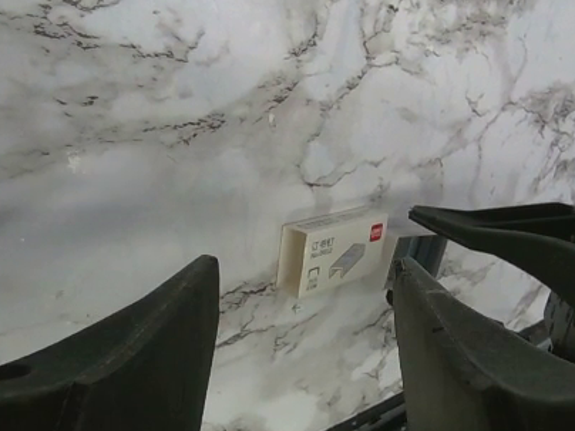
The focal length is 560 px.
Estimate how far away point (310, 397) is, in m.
0.295
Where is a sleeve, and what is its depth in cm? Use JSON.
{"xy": [330, 255], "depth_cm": 24.3}
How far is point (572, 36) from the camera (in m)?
0.395
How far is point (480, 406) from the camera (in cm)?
6.1
